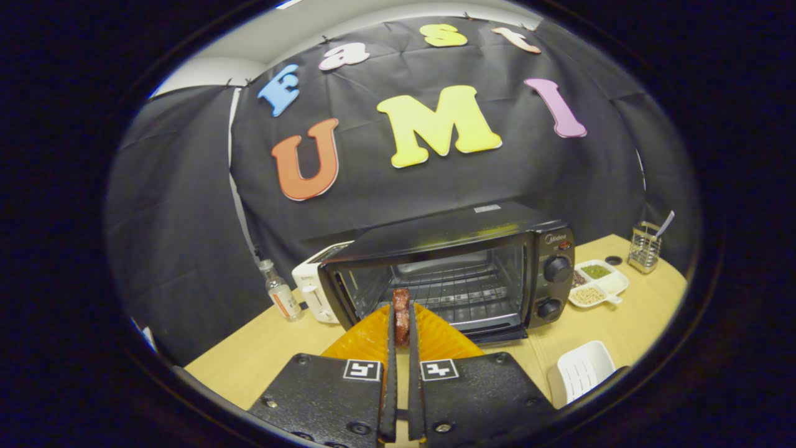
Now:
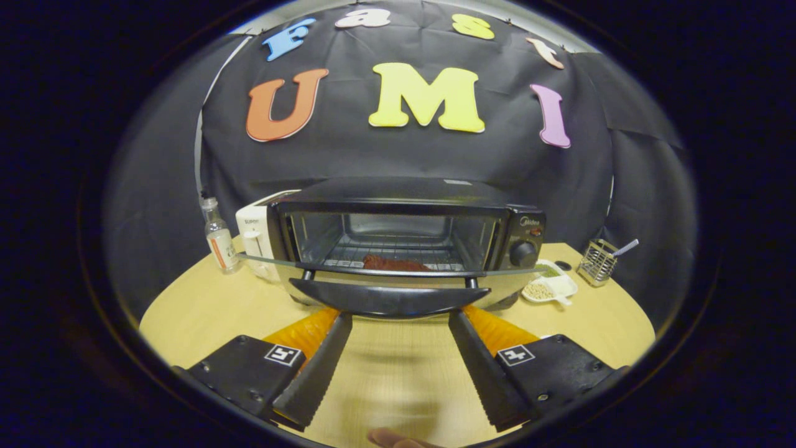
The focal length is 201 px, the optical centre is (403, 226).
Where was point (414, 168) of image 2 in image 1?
[449, 200]
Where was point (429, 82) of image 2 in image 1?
[433, 109]
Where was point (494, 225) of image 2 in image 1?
[522, 249]
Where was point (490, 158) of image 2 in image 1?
[517, 171]
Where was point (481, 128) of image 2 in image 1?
[498, 142]
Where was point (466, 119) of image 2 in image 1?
[481, 137]
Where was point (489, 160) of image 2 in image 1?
[516, 172]
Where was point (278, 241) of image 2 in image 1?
[332, 294]
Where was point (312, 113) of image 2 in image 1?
[338, 166]
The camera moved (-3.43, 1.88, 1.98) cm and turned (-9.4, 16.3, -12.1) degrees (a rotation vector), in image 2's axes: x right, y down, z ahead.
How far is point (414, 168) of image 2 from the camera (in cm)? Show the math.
Same point in image 1: (449, 200)
Lens distortion: too large to triangulate
Depth ≈ 56.6 cm
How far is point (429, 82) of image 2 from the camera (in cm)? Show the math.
Same point in image 1: (433, 109)
Lens distortion: too large to triangulate
Depth ≈ 46.5 cm
